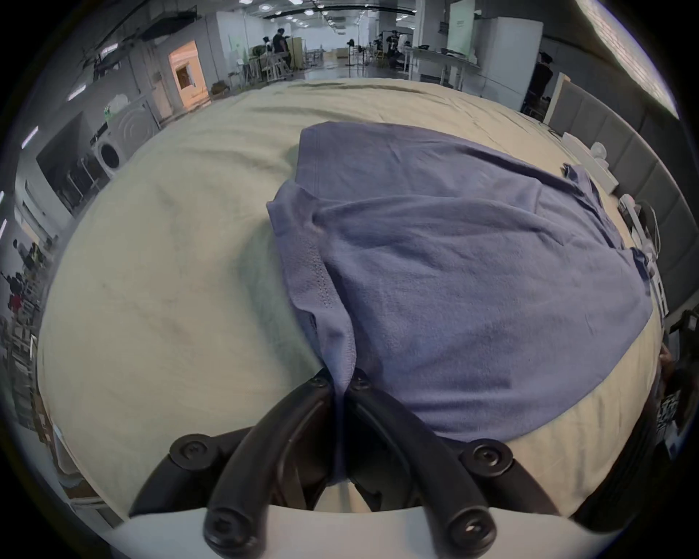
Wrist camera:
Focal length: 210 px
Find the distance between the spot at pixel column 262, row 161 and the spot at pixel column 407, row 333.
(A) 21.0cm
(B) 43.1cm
(A) 21.0cm

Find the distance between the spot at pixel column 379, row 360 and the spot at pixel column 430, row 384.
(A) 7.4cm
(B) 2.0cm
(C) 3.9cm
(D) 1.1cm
(C) 3.9cm

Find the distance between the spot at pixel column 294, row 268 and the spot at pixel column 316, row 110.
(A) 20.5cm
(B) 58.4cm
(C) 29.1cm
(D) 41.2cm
(C) 29.1cm

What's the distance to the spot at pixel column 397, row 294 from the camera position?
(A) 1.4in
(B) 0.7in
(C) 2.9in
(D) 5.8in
(D) 5.8in

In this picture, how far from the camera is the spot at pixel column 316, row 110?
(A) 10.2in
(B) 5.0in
(A) 10.2in

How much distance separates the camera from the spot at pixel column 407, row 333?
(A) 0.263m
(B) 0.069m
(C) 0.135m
(C) 0.135m

